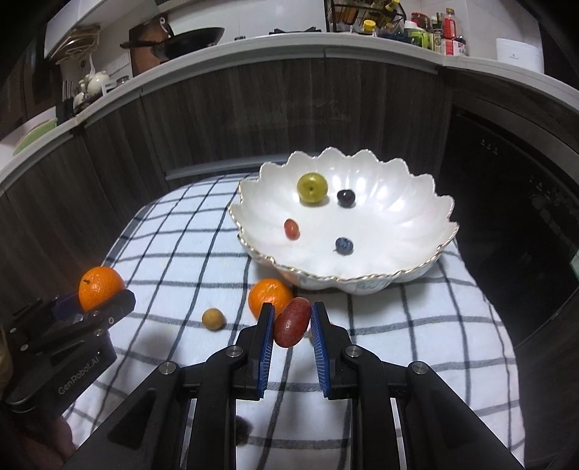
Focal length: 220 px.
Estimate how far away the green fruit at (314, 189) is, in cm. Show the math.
Actual size ≈ 4.8 cm
Endpoints: (296, 188), (327, 190)
Apparent size = √((327 - 296)² + (190 - 188)²) = 31 px
Distance = focal length · actual size / apparent size = 220 · 4.8 / 31 = 34.1 cm
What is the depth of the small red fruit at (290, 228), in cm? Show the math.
Actual size ≈ 2.9 cm
Endpoints: (289, 218), (293, 240)
Apparent size = √((293 - 289)² + (240 - 218)²) = 22 px
Distance = focal length · actual size / apparent size = 220 · 2.9 / 22 = 29.0 cm
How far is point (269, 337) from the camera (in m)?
0.09
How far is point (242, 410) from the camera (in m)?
0.15
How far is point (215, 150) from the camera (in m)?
0.65
